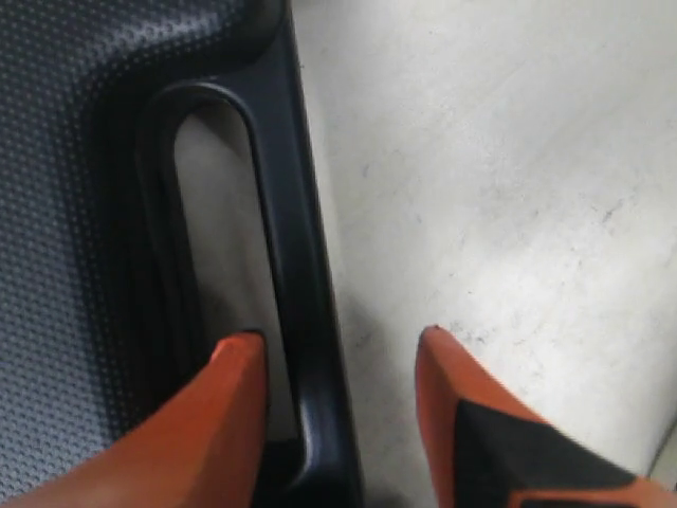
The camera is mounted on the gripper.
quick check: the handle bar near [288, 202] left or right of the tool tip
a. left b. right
a

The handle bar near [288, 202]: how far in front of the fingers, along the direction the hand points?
0.4 in

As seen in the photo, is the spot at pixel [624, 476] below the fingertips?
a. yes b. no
a

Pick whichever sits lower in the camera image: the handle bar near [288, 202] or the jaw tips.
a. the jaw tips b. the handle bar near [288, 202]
a

